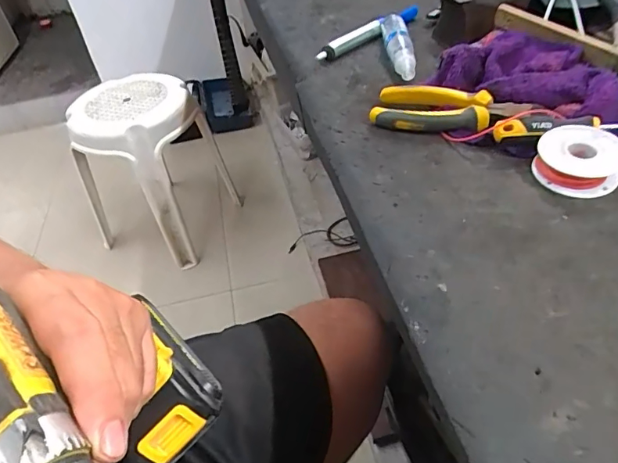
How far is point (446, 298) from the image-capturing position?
0.303 meters

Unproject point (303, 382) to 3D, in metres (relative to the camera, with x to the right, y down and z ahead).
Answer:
(-0.006, 0.166, 0.521)

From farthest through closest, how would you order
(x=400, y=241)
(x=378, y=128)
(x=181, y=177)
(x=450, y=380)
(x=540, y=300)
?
1. (x=181, y=177)
2. (x=378, y=128)
3. (x=400, y=241)
4. (x=540, y=300)
5. (x=450, y=380)

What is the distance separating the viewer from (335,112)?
49.1 centimetres

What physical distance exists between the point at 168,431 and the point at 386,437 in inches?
29.69

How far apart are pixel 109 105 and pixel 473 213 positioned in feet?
3.741

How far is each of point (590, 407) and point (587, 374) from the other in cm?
1.9

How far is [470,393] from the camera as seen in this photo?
258mm

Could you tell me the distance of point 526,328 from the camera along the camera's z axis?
0.279m

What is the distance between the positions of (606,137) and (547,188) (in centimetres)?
6.1

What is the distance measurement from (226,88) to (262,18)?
53.29 inches

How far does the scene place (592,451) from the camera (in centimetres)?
23.0

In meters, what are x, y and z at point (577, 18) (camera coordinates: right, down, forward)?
(0.318, -0.252, 0.560)

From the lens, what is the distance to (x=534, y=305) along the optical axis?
29.1 cm

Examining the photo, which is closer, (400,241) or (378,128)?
(400,241)

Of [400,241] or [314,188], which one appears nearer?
[400,241]

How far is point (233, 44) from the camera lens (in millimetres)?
1818

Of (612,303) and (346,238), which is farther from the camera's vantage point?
(346,238)

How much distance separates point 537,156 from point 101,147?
1.052 metres

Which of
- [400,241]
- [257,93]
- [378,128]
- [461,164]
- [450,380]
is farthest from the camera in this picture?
[257,93]

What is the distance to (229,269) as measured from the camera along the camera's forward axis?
137.4 centimetres

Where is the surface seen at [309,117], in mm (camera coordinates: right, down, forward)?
(0, -121, 502)

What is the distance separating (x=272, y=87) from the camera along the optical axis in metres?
1.845
